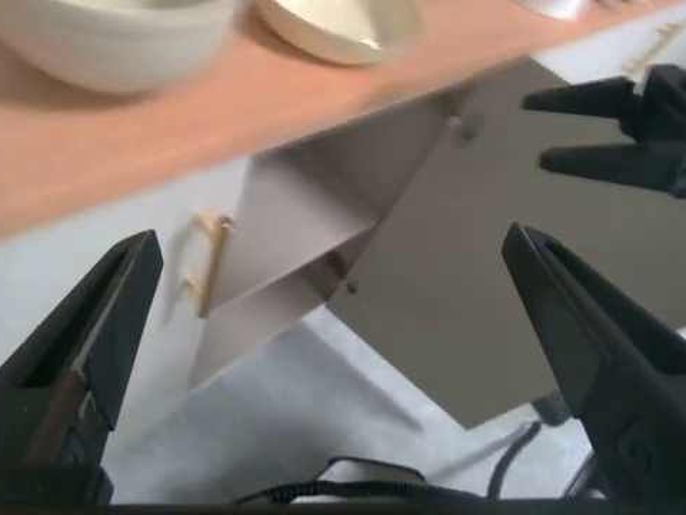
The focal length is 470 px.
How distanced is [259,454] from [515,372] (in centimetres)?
51.8

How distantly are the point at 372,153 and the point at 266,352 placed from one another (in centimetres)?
52.6

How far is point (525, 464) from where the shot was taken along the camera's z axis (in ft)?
3.787

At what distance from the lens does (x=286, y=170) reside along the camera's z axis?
808mm

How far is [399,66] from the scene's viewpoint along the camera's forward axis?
41.0 centimetres

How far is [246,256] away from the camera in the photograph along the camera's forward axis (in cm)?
67.7

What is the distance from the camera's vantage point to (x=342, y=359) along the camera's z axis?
112.2cm

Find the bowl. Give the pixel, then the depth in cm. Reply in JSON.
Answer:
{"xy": [109, 35], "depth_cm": 20.1}

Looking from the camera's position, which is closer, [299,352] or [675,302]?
[675,302]

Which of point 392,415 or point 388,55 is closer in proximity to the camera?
point 388,55

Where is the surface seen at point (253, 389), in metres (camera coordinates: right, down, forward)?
(-0.197, 0.288, 0.994)

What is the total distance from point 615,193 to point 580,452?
2.985 feet

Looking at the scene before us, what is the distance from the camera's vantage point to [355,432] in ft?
3.400

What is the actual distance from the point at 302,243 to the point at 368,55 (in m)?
0.409

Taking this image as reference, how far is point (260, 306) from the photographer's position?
98.9 cm

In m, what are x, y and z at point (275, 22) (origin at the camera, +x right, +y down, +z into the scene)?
(-0.052, -0.176, 0.345)

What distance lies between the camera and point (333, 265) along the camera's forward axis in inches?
39.04

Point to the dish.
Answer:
(336, 22)

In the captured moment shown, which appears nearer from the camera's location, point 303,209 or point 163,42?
point 163,42
